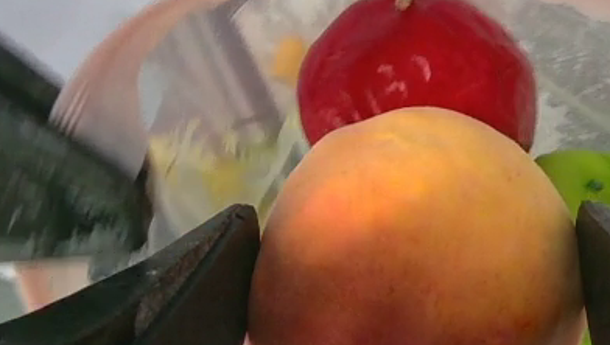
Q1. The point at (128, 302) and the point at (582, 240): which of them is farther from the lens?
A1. point at (582, 240)

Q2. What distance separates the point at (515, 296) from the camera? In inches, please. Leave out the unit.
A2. 4.7

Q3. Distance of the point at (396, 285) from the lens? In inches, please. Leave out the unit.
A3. 4.7

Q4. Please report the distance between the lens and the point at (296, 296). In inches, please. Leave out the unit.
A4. 5.0

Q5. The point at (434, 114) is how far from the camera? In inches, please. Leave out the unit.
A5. 5.3

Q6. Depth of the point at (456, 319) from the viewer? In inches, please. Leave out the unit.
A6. 4.6

